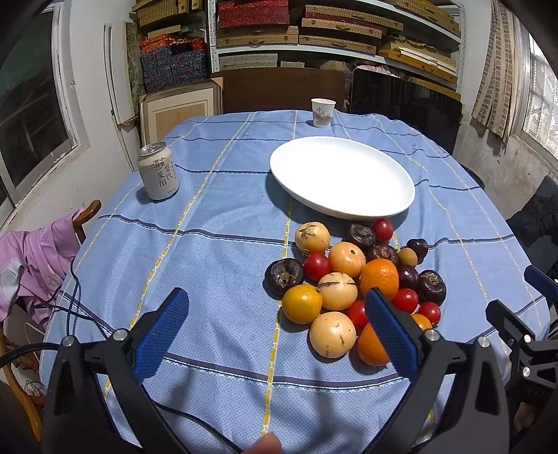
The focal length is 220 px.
Input: the drink can at x=159, y=171 vs the empty white plate at x=342, y=175, which is further away
Tell me briefly.
Output: The empty white plate sits farther back.
Input: At what distance from the camera does the paper cup at x=323, y=112 appear? Tell me briefly.
Output: Around 55 centimetres.
Input: Tell which is farther away: pixel x=211, y=319 or pixel x=204, y=225. Tell me briefly.
Output: Pixel x=204, y=225, I'd say.
Input: Which has the larger distance to the camera, pixel x=351, y=111 or pixel x=405, y=351? Tell me briefly.
Output: My answer is pixel x=351, y=111.
Input: I'm trying to tell which is farther from the camera, pixel x=414, y=325 or pixel x=324, y=235. Tell me briefly.
Output: Pixel x=324, y=235 lies farther out.
Input: Between the drink can at x=159, y=171 and the empty white plate at x=342, y=175, what's the distance? Tell me briefly.
Output: Roughly 32 centimetres.
Input: Estimate how far the paper cup at x=323, y=112 lies from pixel x=414, y=325 in the physical scene. Tell me briefly.
Output: The distance is about 62 centimetres.
Input: Report the depth value at pixel x=366, y=219. Tell me briefly.
Output: Close to 26 centimetres.
